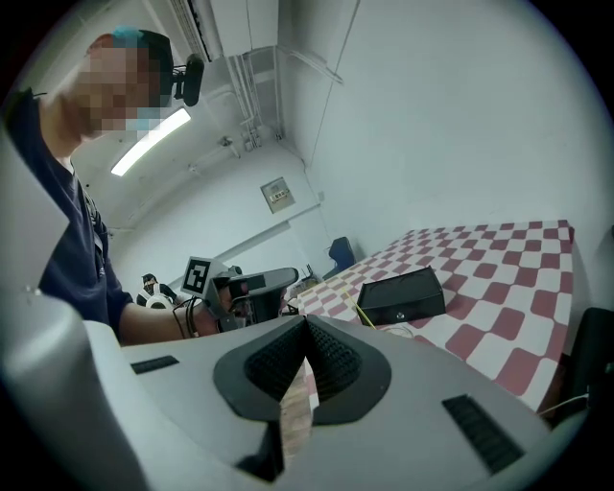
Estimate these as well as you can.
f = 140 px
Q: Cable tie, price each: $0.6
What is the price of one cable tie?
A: $0.6 each
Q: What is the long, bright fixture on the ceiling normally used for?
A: Lighting the room
Q: how far is the surface at column 375, row 224 from the box at column 402, row 295 in real life
A: approx. 1.26 metres
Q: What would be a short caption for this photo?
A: Gripper view of a workroom
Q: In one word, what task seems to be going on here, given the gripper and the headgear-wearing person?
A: Demonstration
Q: Out of the surface at column 283, row 177 and the box at column 402, row 295, which is closer in?
A: the box at column 402, row 295
